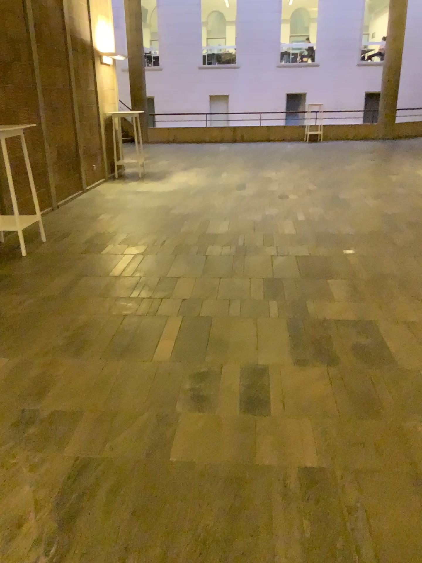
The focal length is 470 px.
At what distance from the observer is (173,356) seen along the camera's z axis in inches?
107

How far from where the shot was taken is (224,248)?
181 inches

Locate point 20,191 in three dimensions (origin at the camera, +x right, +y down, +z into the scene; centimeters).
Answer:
(-185, -82, 455)

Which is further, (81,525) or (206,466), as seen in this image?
(206,466)

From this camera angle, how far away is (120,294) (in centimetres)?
356

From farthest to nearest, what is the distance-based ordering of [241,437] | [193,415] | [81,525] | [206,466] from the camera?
[193,415] > [241,437] > [206,466] > [81,525]

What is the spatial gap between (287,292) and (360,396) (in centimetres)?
132

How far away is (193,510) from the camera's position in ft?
5.53

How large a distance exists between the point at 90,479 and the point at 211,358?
1.03 meters

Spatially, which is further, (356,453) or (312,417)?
(312,417)

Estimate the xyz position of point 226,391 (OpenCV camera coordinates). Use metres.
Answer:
(0.08, 0.59, 2.38)

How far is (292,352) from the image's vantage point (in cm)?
274

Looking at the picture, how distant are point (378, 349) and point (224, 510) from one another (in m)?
1.48

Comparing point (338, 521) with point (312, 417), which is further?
point (312, 417)

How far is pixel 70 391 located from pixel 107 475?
66 centimetres

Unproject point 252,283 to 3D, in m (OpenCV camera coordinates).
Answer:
(0.34, 0.07, 3.72)

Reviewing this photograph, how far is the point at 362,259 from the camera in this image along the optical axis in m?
4.23

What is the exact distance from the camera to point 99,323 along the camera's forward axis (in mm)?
3121

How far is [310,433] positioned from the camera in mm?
2074

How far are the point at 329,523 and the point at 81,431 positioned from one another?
1.12 meters

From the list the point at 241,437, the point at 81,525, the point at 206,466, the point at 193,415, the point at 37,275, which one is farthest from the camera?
the point at 37,275

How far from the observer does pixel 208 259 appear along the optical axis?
430 centimetres

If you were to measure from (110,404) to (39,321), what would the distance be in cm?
115
